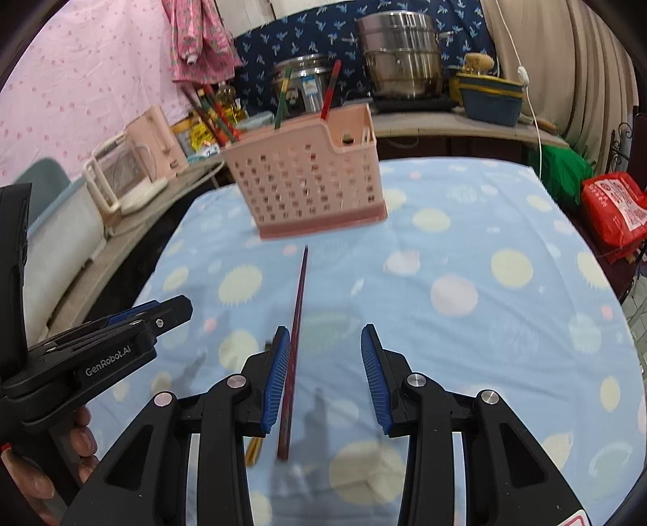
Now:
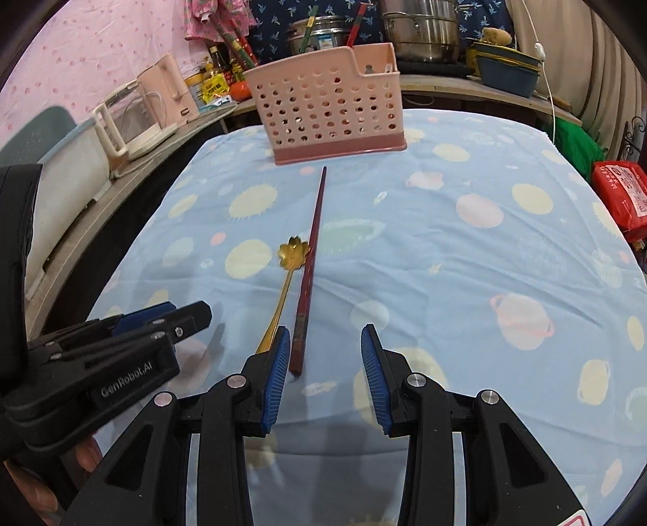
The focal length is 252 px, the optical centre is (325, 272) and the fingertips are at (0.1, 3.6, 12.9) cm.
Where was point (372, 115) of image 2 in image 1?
[350, 190]
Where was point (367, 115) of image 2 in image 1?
[345, 190]
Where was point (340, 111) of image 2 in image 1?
[317, 188]
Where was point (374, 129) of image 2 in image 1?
[352, 203]
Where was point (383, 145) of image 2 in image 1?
[364, 216]
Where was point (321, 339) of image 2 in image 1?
[303, 432]
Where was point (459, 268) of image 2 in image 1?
[428, 365]
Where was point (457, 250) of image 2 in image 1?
[428, 344]
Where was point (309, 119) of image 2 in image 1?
[288, 197]
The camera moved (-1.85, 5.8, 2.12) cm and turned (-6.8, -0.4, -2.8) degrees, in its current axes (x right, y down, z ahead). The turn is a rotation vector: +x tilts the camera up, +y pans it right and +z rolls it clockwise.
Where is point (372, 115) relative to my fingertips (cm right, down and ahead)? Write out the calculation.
Same point in image 1: (350, 190)
Lens distortion: too large to triangulate
Depth by eye ≈ 25.8 cm
Right of the camera ≈ 5.8 cm
Down from the camera ≈ -19.0 cm
Offset = (right, down, depth) - fingertips = (5.8, -19.0, 25.8) - (0.1, 3.6, 12.9) = (5.7, -22.6, 12.9) cm
Between the fingers? no
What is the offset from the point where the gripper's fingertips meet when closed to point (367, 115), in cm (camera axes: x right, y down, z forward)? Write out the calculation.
Same point in image 1: (345, 190)
Lens distortion: too large to triangulate
Depth by eye ≈ 25.9 cm
Right of the camera ≈ 5.2 cm
Down from the camera ≈ -19.1 cm
Offset = (right, down, depth) - fingertips = (5.2, -19.1, 25.9) - (0.1, 3.6, 12.9) = (5.1, -22.7, 13.0) cm
Between the fingers? no
